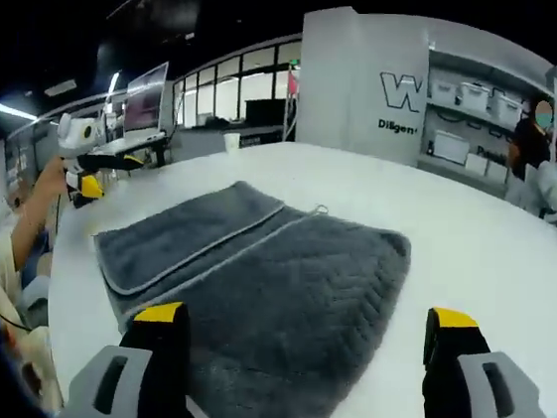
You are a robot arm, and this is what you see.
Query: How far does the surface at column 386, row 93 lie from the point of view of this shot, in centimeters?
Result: Roughly 203 centimeters.
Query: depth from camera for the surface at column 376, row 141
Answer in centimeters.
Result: Roughly 231 centimeters.
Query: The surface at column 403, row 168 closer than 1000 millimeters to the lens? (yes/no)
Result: Yes.
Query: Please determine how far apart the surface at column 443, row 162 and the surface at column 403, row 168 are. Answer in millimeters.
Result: Roughly 1320 millimeters.
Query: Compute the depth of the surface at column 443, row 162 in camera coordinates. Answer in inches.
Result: Roughly 60 inches.
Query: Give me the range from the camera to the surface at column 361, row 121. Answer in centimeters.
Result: Roughly 233 centimeters.
